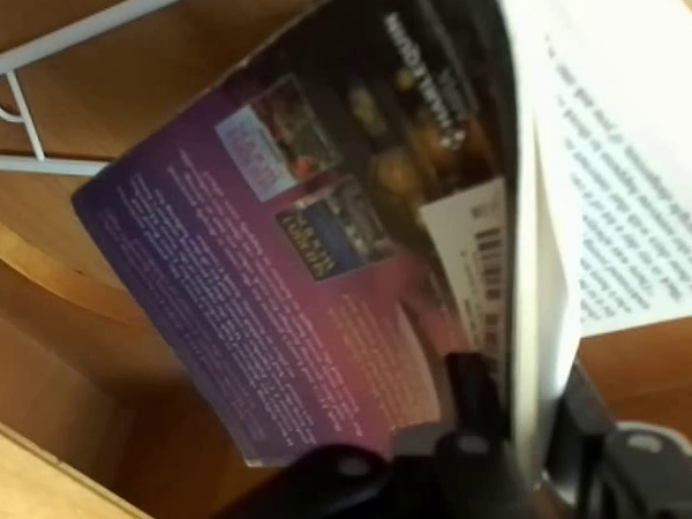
Prompt: What's the distance between the point at column 64, row 435 and the point at column 70, row 93?
a. 0.36 m
b. 0.20 m
c. 1.16 m
d. 0.65 m
Response: b. 0.20 m

Prompt: What's the distance between the point at column 9, row 47 and the point at column 121, row 5?
a. 0.06 m
b. 0.11 m
Response: a. 0.06 m

Prompt: What's the distance between the point at column 336, row 493 and the point at column 217, row 498?
a. 0.15 m
b. 0.50 m
c. 0.23 m
d. 0.34 m
Response: d. 0.34 m

